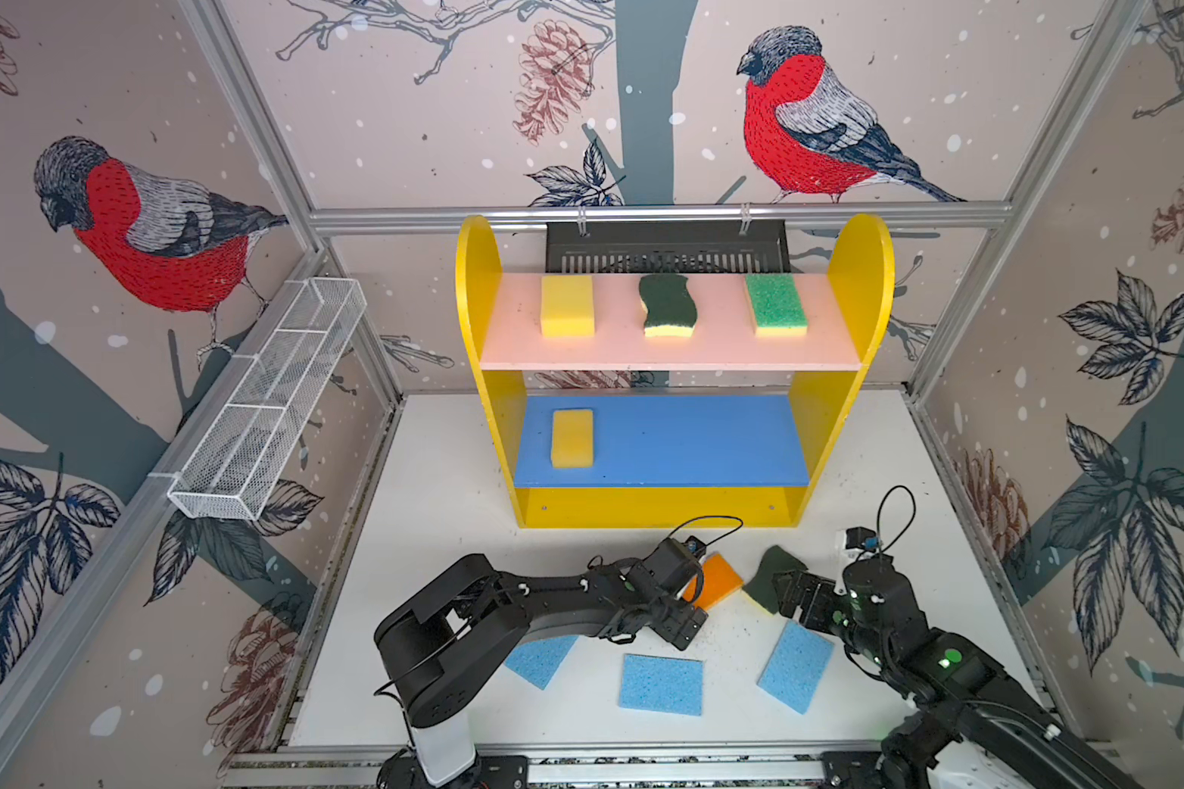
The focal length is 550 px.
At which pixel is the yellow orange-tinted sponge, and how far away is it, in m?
(571, 429), 0.946 m
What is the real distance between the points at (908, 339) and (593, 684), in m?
0.944
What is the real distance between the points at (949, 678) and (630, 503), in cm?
58.7
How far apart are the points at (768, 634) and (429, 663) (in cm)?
58.8
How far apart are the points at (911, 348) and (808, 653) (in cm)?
72.1
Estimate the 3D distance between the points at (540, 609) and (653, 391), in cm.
81.8
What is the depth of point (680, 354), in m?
0.719
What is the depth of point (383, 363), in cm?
121.0
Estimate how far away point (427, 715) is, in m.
0.456
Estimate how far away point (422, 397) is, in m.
1.256
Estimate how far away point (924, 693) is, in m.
0.555
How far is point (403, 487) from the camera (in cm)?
107.6
